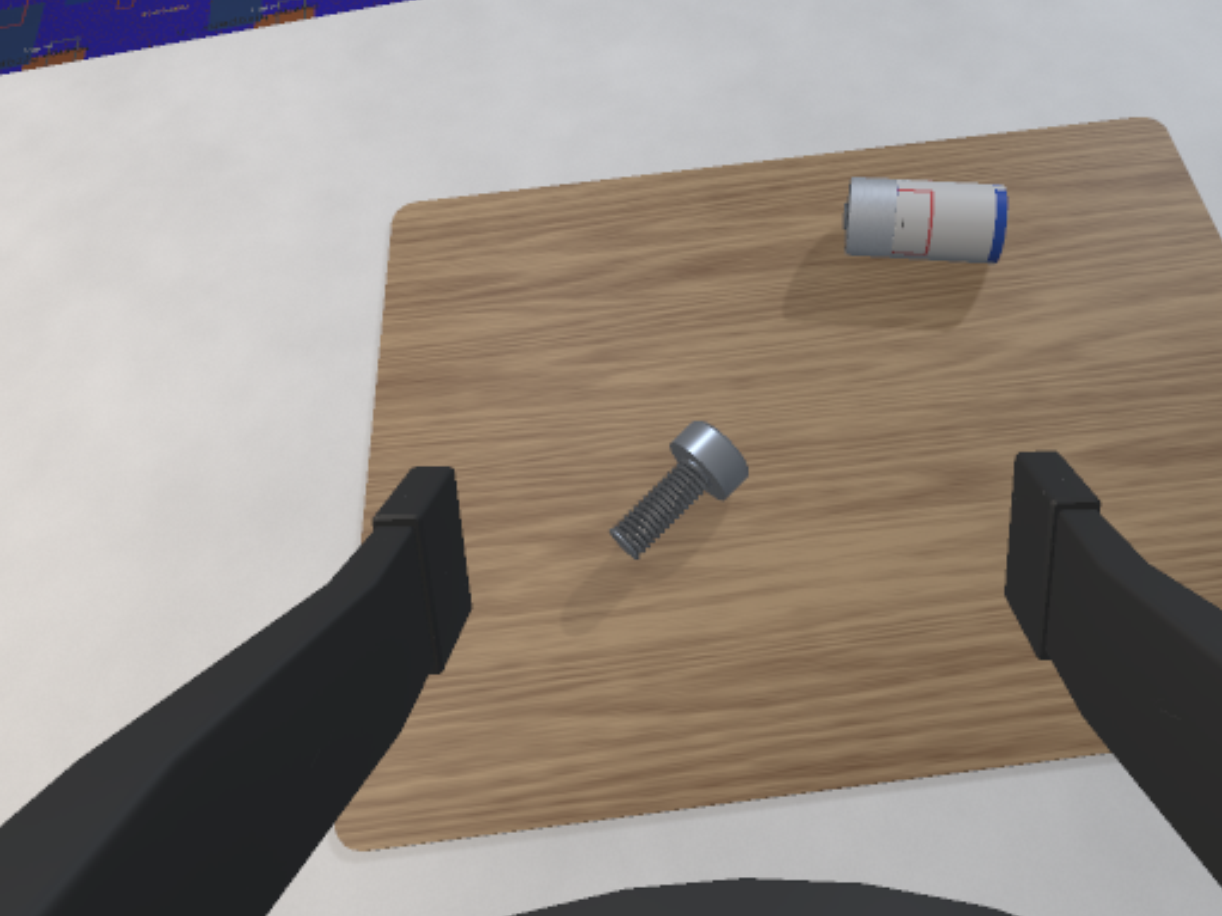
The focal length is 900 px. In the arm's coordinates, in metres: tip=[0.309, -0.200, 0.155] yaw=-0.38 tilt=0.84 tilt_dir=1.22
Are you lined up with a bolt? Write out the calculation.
Bolt: at (694, 474)
Going straight down, the gripper lands at: (751, 677)
Offset right in the picture ≈ -0.014 m
Offset up in the picture ≈ 0.052 m
Picture right, in the arm's axes = (cos(yaw), sin(yaw)) = (cos(-0.38), sin(-0.38)) = (0.929, -0.371)
Picture up, in the arm's axes = (-sin(yaw), cos(yaw)) = (0.371, 0.929)
Move = offset right × picture right + offset up × picture up = -0.014 × (0.929, -0.371) + 0.052 × (0.371, 0.929) = (0.006, 0.054) m
Target = tip + move = (0.309, -0.200) + (0.006, 0.054) = (0.315, -0.146) m
Length of the move = √(0.006² + 0.054²) = 0.054 m
Lined up (within 0.02 m)? 0.054 ≥ 0.02, so no
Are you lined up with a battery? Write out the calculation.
Battery: at (924, 221)
Going straight down, the gripper lands at: (751, 677)
Offset right in the picture ≈ 0.059 m
Offset up in the picture ≈ 0.133 m
Picture right, in the arm's axes = (cos(yaw), sin(yaw)) = (cos(-0.38), sin(-0.38)) = (0.929, -0.371)
Picture up, in the arm's axes = (-sin(yaw), cos(yaw)) = (0.371, 0.929)
Move = offset right × picture right + offset up × picture up = 0.059 × (0.929, -0.371) + 0.133 × (0.371, 0.929) = (0.104, 0.102) m
Target = tip + move = (0.309, -0.200) + (0.104, 0.102) = (0.413, -0.098) m
Length of the move = √(0.104² + 0.102²) = 0.146 m
Lined up (within 0.02 m)? 0.146 ≥ 0.02, so no
